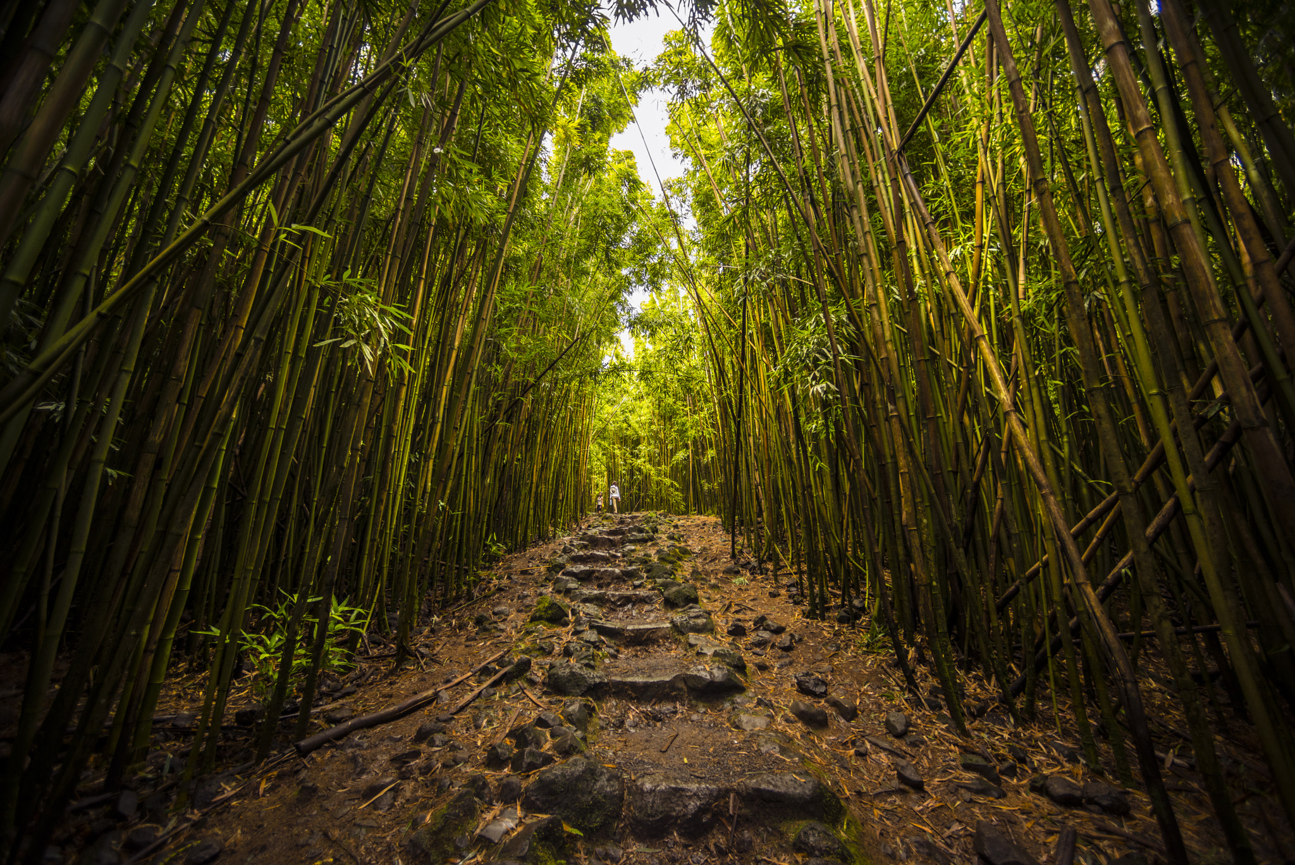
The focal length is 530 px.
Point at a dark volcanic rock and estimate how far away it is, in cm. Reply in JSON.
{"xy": [578, 794], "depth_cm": 179.4}
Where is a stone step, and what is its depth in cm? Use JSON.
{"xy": [711, 799], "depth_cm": 177.7}
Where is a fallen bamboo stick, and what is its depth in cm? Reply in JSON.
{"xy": [391, 711], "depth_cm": 230.9}
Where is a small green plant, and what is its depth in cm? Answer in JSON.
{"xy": [276, 637], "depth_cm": 249.7}
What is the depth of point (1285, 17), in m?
1.34
